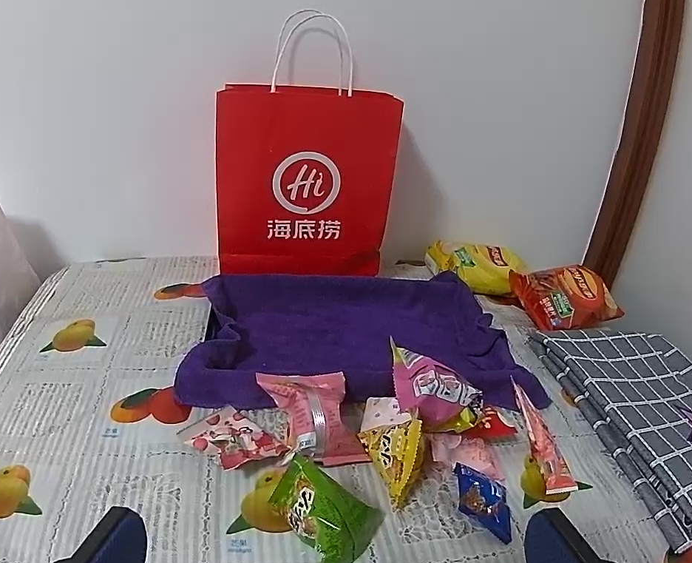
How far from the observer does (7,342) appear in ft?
1.52

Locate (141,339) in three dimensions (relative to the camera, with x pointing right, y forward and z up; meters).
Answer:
(-0.240, 0.495, -0.060)

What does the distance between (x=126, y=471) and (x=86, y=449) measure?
0.168ft

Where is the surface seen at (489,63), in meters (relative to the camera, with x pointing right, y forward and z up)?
(0.219, 0.636, 0.354)

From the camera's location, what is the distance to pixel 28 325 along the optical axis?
50.0 cm

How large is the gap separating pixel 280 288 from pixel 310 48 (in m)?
0.35

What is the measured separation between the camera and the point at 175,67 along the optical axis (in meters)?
0.57

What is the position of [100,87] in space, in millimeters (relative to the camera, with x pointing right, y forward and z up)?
(-346, 555, 303)

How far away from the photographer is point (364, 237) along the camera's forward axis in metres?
0.62

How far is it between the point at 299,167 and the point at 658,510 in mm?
551

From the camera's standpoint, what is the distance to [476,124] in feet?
2.25

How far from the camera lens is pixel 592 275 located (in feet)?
2.20

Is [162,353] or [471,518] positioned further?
[162,353]

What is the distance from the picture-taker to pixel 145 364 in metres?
0.45

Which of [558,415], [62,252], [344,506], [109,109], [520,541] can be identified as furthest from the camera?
[62,252]

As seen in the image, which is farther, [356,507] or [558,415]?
[558,415]

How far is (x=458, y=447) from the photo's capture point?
1.208 ft

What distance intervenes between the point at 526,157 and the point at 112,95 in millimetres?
659

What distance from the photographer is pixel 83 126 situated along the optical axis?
57.7 centimetres

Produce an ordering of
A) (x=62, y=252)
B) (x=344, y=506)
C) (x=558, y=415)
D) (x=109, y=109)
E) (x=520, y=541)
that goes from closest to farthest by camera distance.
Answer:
(x=344, y=506) < (x=520, y=541) < (x=558, y=415) < (x=109, y=109) < (x=62, y=252)

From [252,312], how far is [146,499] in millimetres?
291

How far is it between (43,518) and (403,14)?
2.393 feet

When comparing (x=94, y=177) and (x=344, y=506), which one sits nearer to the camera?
(x=344, y=506)
